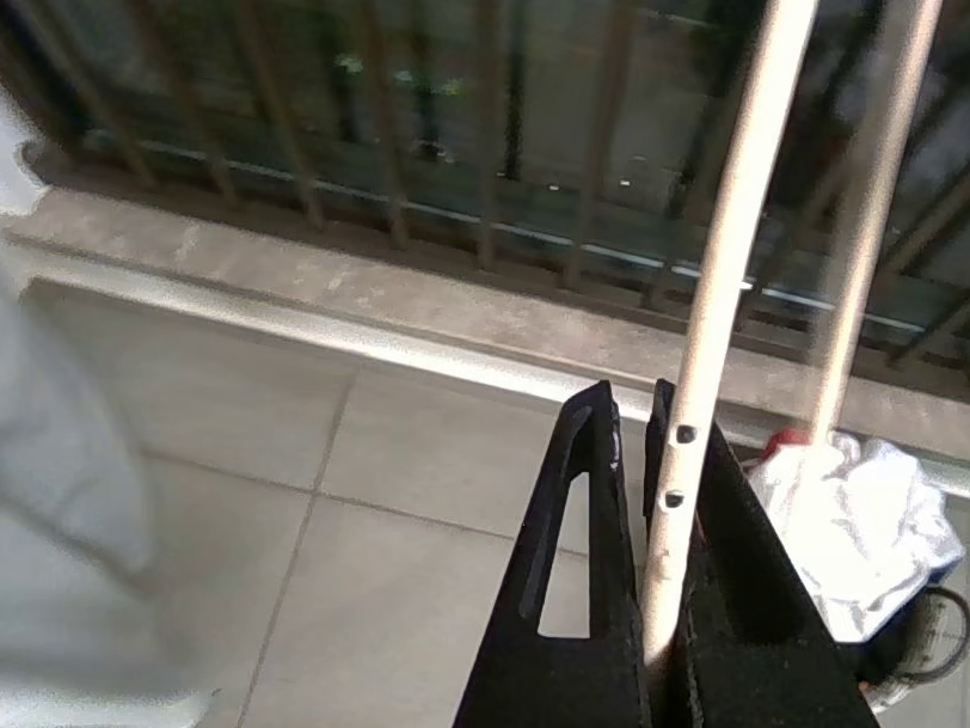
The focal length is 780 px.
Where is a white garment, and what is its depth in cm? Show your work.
Pixel: (866, 536)
Opposite edges: (823, 446), (906, 601)
Size in pixels = √((906 - 823)² + (601 - 446)²) = 176 px
Real size ≈ 22.5 cm
Depth = focal length × real size / size in pixels = 780 × 22.5 / 176 = 99.7 cm
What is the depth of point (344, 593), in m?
1.328
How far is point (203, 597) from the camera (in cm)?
130.7
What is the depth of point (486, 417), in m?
1.422
